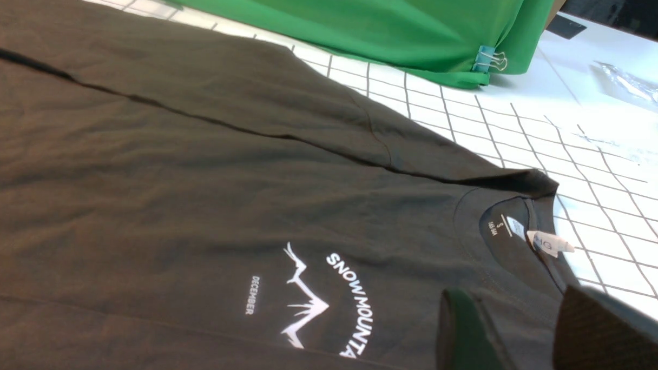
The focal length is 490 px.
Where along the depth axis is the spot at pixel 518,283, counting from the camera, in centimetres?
36.6 centimetres.
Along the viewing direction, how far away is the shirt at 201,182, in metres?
0.367 metres.
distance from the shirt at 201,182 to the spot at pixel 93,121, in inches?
4.1 inches.
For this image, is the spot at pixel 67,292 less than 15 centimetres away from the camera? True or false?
False.
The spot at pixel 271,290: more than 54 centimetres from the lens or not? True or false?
False.
